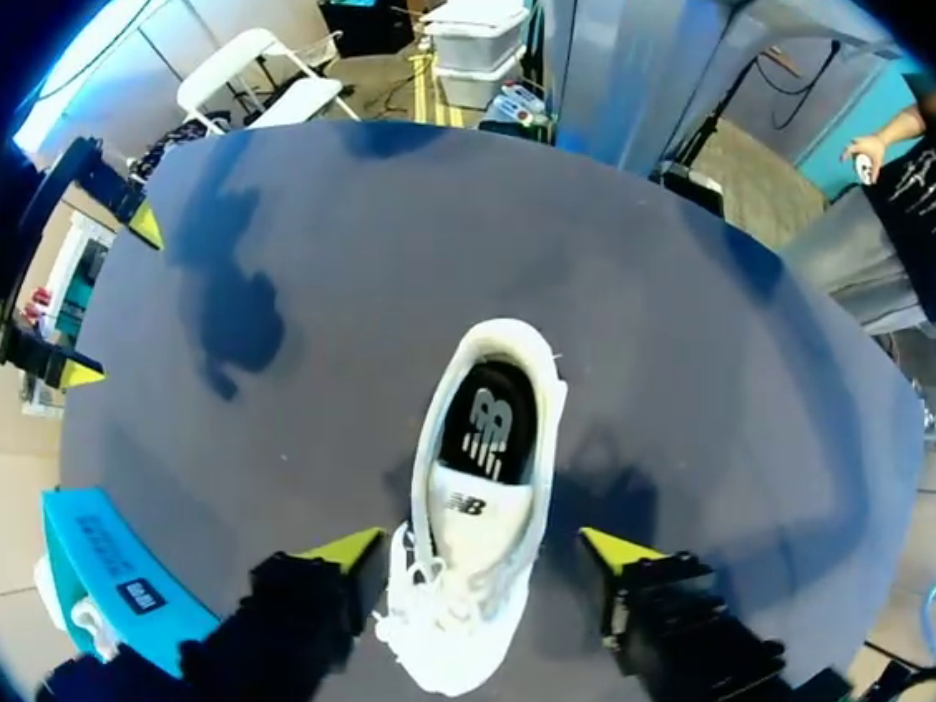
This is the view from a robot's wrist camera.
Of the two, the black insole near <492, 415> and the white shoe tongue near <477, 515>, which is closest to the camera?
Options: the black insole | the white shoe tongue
the white shoe tongue

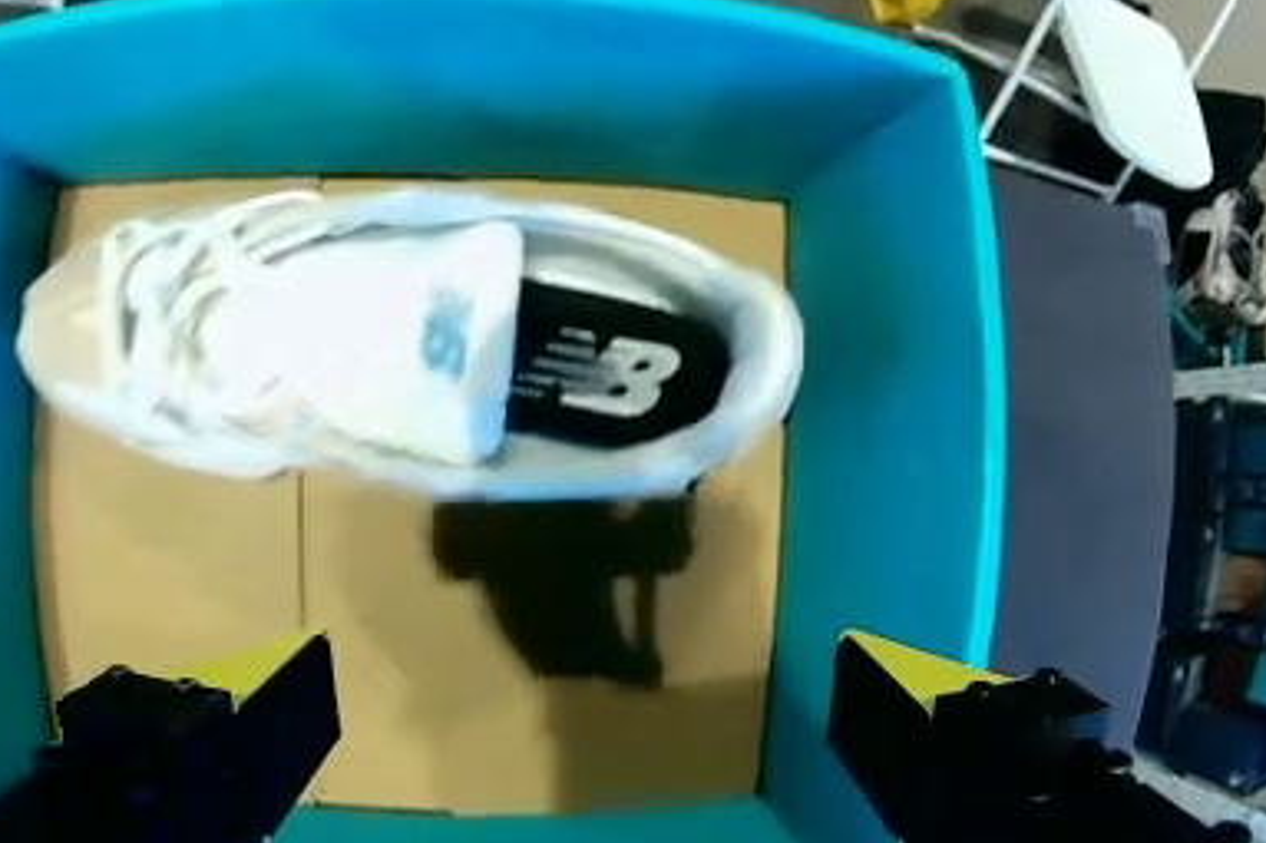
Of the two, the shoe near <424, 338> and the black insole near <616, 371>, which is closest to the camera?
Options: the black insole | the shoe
the shoe

